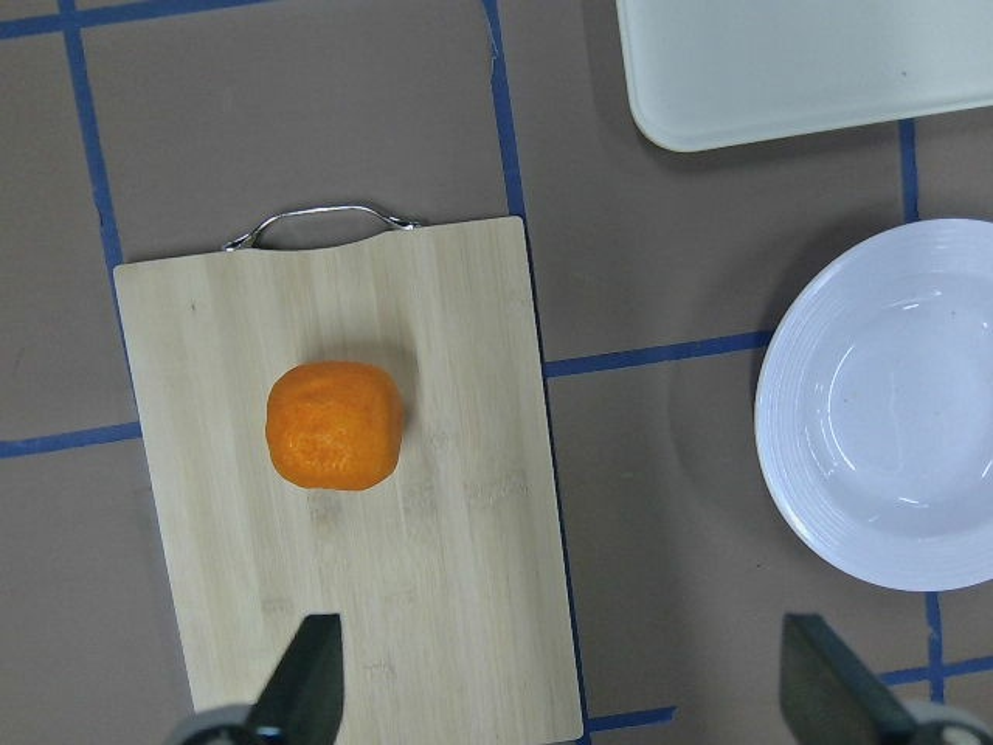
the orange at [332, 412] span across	71 mm
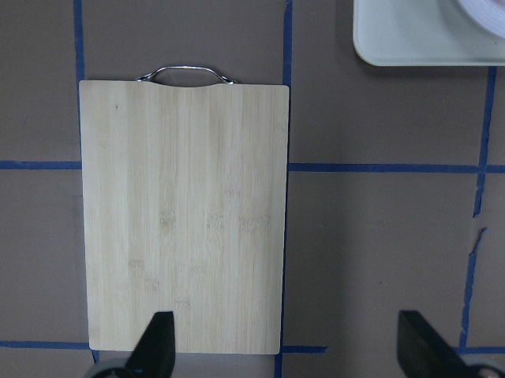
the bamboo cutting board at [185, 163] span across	240 mm
